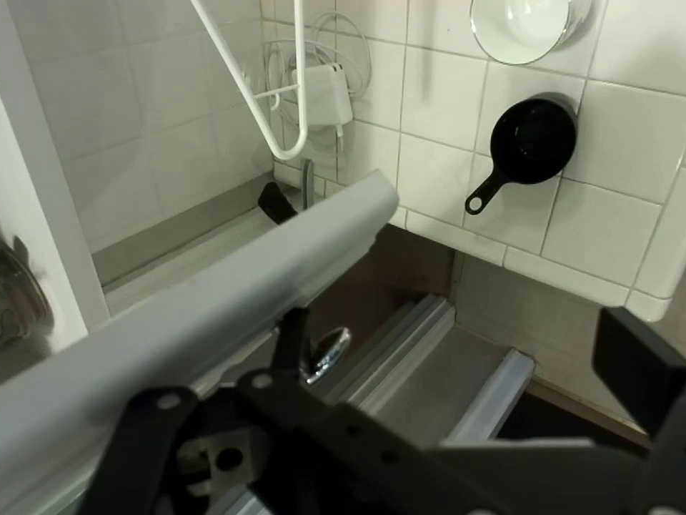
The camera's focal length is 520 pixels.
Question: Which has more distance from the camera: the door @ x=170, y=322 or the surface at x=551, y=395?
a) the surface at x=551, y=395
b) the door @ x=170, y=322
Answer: a)

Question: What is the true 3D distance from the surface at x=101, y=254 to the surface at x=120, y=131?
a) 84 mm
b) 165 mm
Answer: b)

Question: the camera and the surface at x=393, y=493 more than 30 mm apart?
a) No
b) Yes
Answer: b)

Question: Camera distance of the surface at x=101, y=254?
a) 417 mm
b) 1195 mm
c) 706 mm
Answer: c)

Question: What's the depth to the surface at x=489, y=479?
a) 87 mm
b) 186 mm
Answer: a)

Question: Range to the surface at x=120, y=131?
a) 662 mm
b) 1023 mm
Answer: a)

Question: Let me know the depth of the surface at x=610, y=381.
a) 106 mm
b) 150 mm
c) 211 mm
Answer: b)

